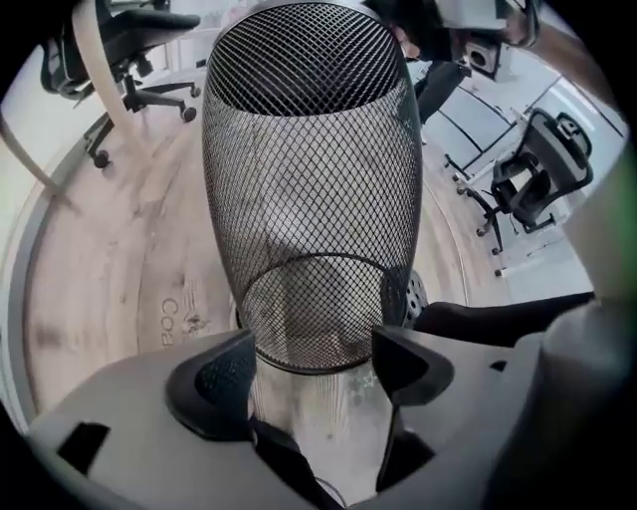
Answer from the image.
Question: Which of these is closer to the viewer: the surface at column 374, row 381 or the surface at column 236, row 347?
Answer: The surface at column 236, row 347.

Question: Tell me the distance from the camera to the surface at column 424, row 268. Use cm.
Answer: 42.5 cm, roughly.

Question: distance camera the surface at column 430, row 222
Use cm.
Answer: Looks like 53.7 cm.

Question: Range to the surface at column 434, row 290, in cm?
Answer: It's 40.8 cm away.

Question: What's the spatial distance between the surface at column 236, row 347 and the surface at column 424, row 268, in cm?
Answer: The distance is about 53.8 cm.

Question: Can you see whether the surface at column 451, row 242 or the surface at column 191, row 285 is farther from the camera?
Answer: The surface at column 451, row 242 sits farther back.

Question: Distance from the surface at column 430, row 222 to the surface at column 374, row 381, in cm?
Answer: About 61.4 cm, straight-line.

